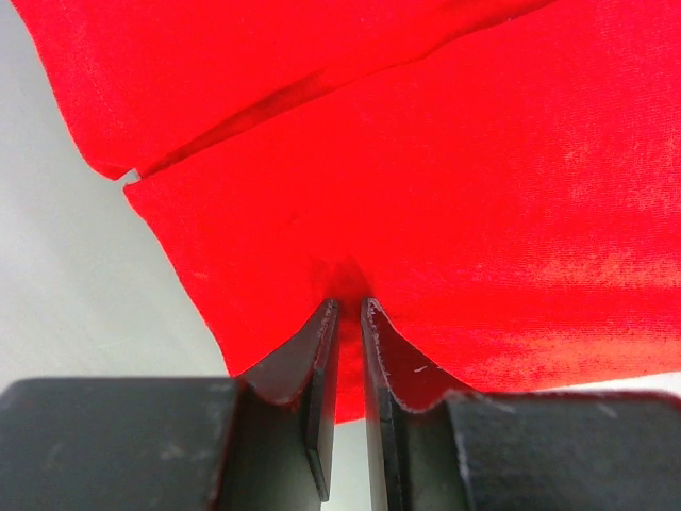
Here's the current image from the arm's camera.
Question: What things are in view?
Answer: Folded cloth, gripper jaws, pale surface

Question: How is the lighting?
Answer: Bright, with vivid colours

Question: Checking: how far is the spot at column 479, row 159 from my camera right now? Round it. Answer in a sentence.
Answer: The range from the camera to the spot at column 479, row 159 is 12 centimetres.

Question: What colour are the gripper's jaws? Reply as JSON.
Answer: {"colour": "black"}

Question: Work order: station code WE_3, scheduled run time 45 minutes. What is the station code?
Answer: The station code is WE_3.

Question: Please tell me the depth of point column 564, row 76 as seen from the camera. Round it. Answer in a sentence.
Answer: Point column 564, row 76 has a depth from the camera of 11 centimetres.

